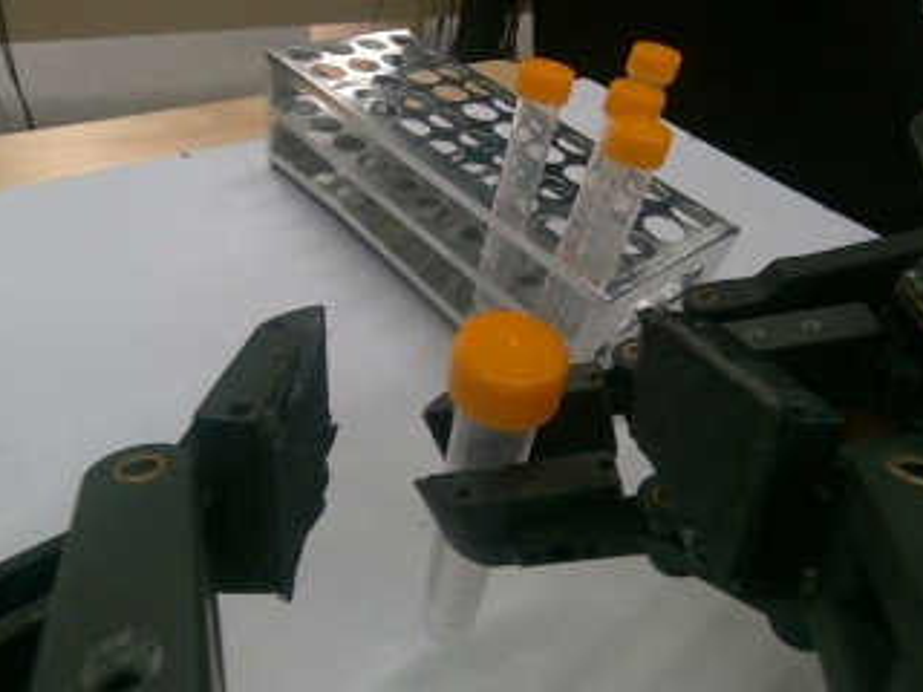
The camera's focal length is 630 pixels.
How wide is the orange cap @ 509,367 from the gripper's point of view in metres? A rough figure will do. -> 0.02 meters
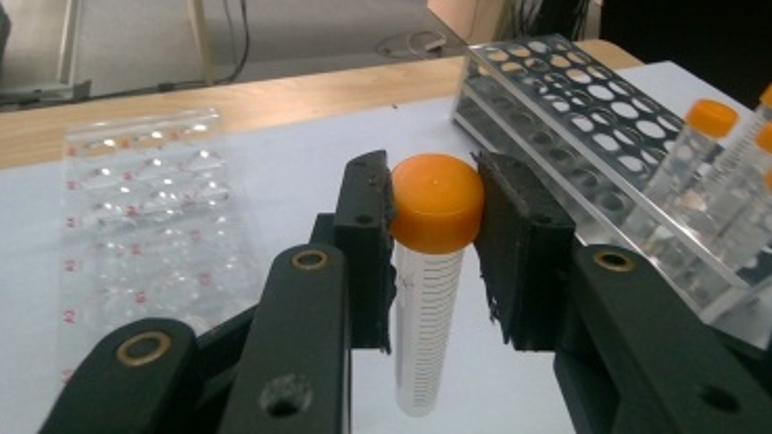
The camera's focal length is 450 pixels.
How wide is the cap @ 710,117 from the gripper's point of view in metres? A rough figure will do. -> 0.02 meters
